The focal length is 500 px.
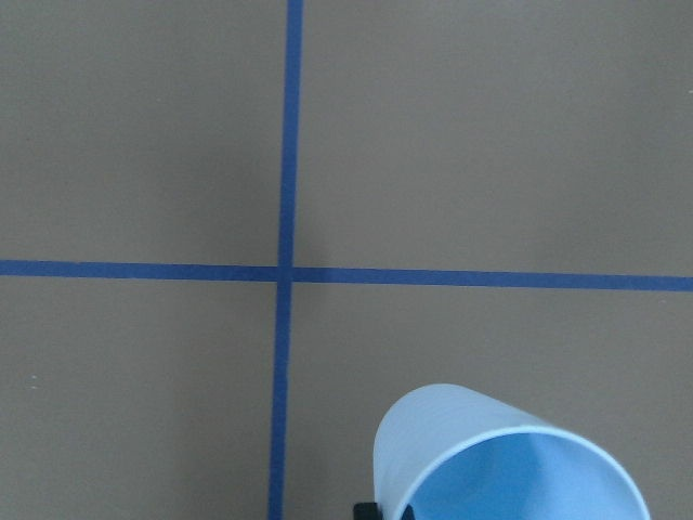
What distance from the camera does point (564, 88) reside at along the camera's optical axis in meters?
0.330

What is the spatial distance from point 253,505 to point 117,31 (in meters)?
0.319

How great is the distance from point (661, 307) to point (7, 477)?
17.87 inches

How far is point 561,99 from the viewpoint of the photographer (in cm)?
33.1

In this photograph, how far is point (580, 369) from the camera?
0.345m

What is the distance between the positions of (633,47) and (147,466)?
425mm

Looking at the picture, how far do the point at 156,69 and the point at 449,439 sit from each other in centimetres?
27.7

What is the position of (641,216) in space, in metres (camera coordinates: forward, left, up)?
(0.339, -0.200, 0.031)

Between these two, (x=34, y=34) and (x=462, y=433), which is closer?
(x=462, y=433)

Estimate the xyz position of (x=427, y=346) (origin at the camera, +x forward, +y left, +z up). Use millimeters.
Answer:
(338, -54, -56)

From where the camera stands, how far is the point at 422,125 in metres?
0.327

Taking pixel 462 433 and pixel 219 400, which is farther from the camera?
pixel 219 400

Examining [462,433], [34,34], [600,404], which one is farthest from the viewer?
[600,404]

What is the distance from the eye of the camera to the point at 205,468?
0.335m

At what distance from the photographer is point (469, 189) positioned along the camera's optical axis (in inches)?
13.06

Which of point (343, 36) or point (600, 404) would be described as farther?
point (600, 404)

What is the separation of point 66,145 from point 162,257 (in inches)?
3.60

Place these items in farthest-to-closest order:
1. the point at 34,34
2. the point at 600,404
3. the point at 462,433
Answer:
the point at 600,404 > the point at 34,34 > the point at 462,433

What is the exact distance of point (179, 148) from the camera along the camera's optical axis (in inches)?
12.57

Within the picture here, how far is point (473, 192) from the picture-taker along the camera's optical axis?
0.332 m

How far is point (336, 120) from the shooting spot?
12.74 inches

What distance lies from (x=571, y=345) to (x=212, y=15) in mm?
319

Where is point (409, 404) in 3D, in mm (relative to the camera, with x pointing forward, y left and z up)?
(242, -30, -68)
